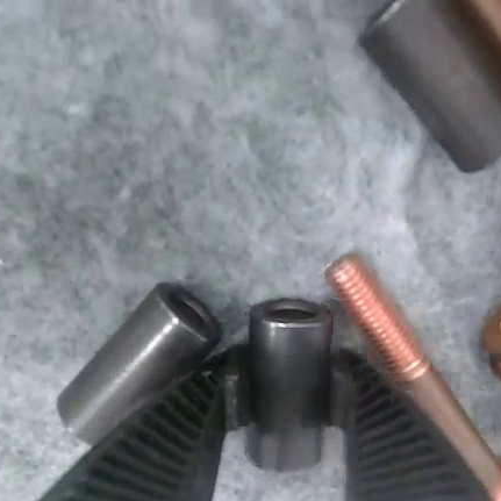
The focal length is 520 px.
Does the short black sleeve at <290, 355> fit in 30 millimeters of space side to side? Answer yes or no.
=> yes
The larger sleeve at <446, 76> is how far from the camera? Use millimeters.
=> approximately 96 millimeters
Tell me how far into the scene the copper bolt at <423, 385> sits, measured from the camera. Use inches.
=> approximately 4.8 inches
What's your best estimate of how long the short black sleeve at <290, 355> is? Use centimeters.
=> approximately 3.8 centimeters
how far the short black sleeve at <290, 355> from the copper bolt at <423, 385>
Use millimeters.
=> approximately 35 millimeters
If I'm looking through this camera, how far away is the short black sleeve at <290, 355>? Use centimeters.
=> approximately 10.8 centimeters
